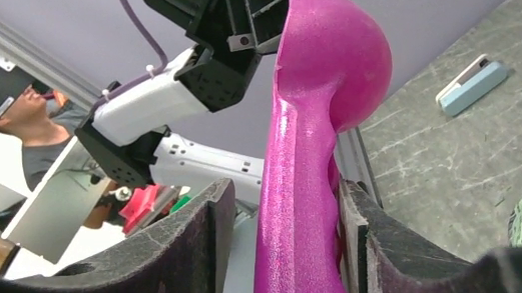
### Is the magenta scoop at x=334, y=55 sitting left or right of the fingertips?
Right.

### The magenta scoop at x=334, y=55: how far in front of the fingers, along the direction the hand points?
4.4 centimeters.

